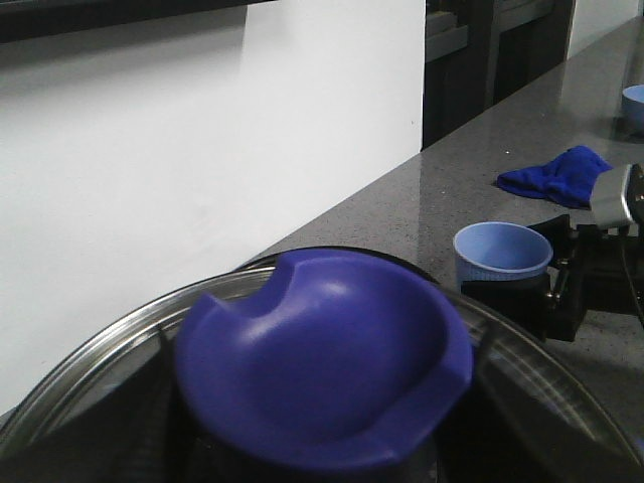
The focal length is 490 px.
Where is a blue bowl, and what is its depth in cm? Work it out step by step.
Position in the image: (327, 372)
Opposite edges: (175, 361), (471, 361)
Apparent size = 471 - 175 = 296 px
Real size ≈ 5.3 cm
Distance = focal length × real size / apparent size = 490 × 5.3 / 296 = 8.8 cm
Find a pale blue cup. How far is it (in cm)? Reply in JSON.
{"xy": [495, 251], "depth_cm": 47.8}
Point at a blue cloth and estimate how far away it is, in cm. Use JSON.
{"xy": [565, 180], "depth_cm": 73.1}
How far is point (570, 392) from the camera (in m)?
0.155
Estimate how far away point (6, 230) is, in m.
0.402
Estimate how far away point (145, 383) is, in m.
0.084
